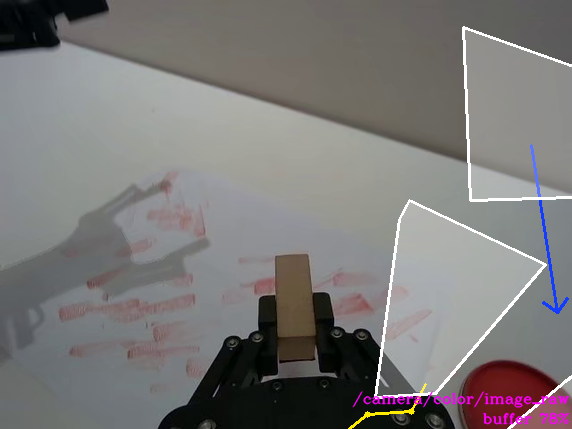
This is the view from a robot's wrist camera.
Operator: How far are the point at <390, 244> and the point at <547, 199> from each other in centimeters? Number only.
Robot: 17.9
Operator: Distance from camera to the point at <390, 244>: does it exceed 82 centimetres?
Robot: Nope
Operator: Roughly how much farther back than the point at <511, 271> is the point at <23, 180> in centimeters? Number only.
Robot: 5.9
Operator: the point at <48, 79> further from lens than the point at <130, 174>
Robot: Yep
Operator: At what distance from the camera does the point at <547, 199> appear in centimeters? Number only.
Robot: 36.0
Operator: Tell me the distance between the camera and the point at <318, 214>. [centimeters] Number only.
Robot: 34.7
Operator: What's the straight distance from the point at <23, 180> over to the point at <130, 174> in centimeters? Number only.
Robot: 11.7
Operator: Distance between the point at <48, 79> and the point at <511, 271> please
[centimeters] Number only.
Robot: 62.8
